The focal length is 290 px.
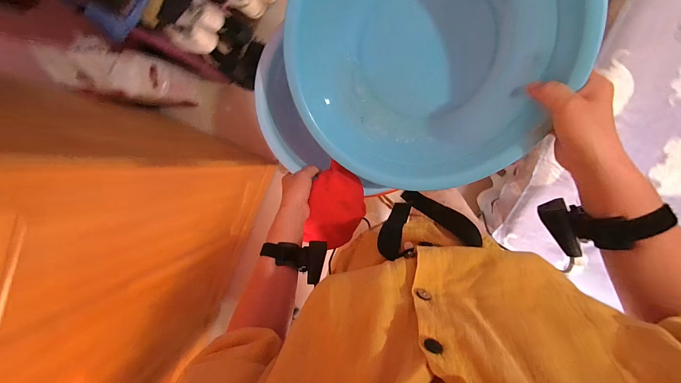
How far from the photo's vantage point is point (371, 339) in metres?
0.22

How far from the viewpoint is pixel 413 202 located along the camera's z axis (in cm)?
63.5

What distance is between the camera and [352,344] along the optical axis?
0.732ft

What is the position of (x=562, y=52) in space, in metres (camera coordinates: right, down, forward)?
(0.248, -0.155, 0.320)

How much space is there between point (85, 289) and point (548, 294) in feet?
2.70

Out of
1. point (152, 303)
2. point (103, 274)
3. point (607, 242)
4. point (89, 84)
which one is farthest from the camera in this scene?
point (89, 84)

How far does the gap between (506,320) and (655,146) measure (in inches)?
40.15

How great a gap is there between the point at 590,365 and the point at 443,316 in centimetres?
8.8

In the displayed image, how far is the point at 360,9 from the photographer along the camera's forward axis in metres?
0.43

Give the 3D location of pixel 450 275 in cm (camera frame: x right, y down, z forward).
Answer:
(10.4, 7.9, 27.1)

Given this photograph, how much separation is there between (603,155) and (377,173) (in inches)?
10.16

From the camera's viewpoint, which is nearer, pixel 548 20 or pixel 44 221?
pixel 548 20

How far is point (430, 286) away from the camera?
0.856ft

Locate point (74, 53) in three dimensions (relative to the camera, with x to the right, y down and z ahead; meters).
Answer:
(-0.845, -0.438, 0.911)

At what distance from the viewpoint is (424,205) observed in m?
0.63

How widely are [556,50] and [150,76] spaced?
1215mm

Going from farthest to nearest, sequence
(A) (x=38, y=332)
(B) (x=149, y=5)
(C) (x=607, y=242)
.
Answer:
(B) (x=149, y=5), (A) (x=38, y=332), (C) (x=607, y=242)

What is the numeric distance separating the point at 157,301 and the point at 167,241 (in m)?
0.19

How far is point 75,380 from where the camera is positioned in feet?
2.18

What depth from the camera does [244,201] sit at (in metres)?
1.18

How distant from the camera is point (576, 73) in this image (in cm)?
30.8

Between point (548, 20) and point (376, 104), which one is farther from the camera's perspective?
point (376, 104)

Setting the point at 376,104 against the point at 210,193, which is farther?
the point at 210,193
